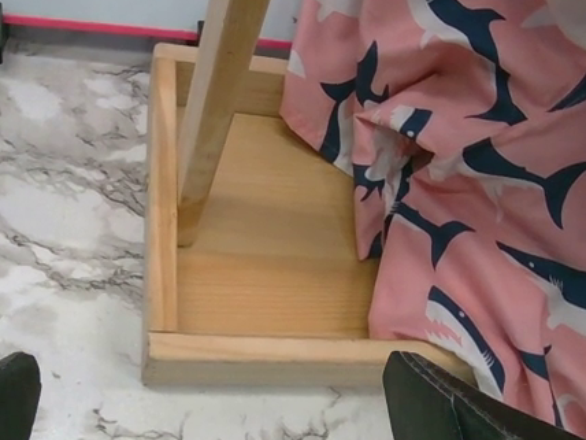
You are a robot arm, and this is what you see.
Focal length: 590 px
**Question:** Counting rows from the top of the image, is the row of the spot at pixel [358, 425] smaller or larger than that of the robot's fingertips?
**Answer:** Larger

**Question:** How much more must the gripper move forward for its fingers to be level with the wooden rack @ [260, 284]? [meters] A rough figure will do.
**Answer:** 0.19 meters

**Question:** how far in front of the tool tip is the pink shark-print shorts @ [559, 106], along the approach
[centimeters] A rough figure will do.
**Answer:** 25 centimeters

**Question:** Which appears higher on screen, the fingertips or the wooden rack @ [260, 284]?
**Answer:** The wooden rack @ [260, 284]

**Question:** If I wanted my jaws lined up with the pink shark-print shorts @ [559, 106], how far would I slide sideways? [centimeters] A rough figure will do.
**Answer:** Right 21 centimeters

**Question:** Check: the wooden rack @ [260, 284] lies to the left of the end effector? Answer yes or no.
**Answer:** No

